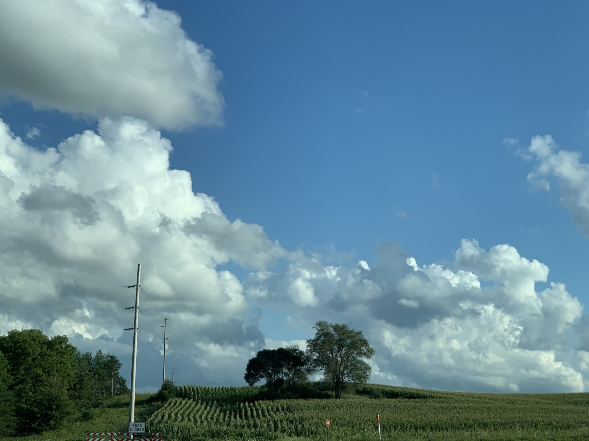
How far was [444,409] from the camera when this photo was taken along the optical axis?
171 ft

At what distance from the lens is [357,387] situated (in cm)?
7744

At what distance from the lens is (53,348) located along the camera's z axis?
3098 inches

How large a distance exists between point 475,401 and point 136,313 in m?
47.1

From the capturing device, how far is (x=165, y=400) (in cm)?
7806

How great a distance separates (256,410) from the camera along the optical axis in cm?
6122

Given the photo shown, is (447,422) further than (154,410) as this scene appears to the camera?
No

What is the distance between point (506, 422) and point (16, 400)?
58.5 meters

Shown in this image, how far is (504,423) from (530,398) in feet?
101

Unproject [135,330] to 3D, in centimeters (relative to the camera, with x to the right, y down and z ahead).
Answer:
(-1145, 795, 3588)

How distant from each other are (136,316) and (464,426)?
2814cm

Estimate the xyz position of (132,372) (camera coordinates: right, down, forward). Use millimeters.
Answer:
(-11363, 10694, 35125)

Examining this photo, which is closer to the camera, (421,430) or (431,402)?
(421,430)

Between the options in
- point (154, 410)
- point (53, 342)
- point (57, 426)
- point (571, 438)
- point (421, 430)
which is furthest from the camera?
point (53, 342)

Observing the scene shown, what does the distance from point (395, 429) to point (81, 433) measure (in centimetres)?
3196

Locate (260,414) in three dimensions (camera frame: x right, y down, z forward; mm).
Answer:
(-3575, 20464, 52656)

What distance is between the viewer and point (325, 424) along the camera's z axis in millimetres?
44188

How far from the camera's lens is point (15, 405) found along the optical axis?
60.3 m

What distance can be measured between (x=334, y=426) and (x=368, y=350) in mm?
33420

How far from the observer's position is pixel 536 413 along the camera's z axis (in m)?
46.3

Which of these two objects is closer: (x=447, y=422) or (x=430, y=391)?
(x=447, y=422)

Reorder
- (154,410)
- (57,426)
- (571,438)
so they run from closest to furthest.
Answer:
(571,438) < (57,426) < (154,410)

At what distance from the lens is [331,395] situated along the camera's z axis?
74625mm
